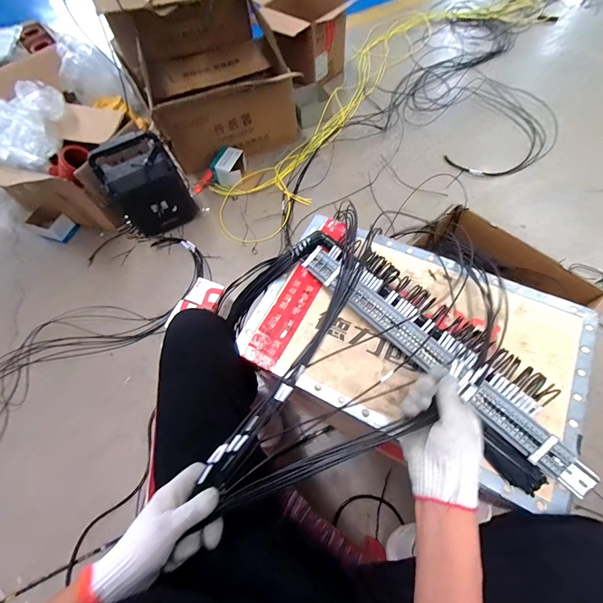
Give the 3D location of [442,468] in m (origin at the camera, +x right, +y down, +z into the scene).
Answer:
(0.135, 0.160, 0.295)

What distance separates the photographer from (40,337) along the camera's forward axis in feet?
3.178

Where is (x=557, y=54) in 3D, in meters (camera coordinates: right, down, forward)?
(1.343, -1.297, 1.613)

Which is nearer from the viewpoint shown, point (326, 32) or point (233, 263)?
point (233, 263)

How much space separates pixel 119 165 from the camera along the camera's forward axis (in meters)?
0.950

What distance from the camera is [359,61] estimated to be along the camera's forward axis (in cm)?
169.8

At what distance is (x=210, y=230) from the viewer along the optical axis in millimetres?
1165

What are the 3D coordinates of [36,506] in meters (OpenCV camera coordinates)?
(-0.667, 0.518, 0.776)

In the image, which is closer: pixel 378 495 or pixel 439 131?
pixel 378 495

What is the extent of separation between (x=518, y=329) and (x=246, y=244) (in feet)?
2.869

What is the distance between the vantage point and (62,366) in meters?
0.957

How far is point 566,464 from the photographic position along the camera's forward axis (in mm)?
380

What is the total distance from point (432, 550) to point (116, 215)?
1.290 metres

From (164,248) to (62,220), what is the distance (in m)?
0.407

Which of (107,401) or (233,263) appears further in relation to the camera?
(233,263)

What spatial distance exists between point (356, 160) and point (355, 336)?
3.341 feet

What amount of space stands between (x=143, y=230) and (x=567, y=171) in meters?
1.681

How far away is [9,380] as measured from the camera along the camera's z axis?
947 mm

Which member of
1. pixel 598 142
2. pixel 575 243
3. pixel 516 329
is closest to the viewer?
pixel 516 329

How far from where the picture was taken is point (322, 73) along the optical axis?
1578mm

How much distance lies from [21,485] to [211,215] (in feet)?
3.245

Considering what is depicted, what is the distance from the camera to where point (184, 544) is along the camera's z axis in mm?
326

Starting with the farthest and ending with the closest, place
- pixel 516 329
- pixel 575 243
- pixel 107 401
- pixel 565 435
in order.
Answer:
pixel 575 243, pixel 107 401, pixel 516 329, pixel 565 435
